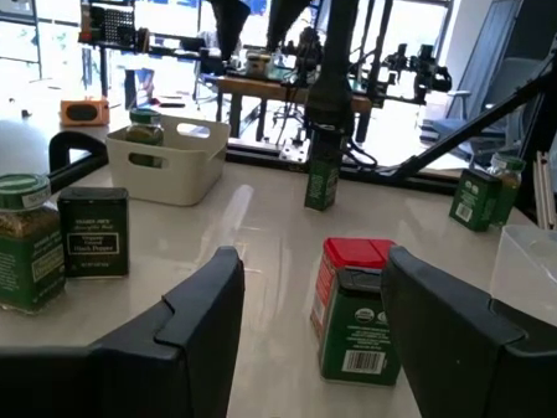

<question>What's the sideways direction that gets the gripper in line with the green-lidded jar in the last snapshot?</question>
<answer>left</answer>
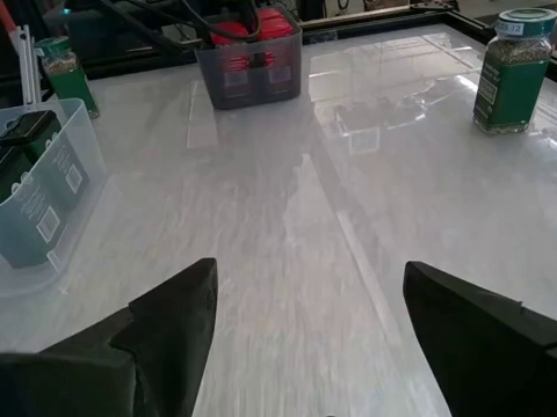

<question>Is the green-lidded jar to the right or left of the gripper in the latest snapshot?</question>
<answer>right</answer>
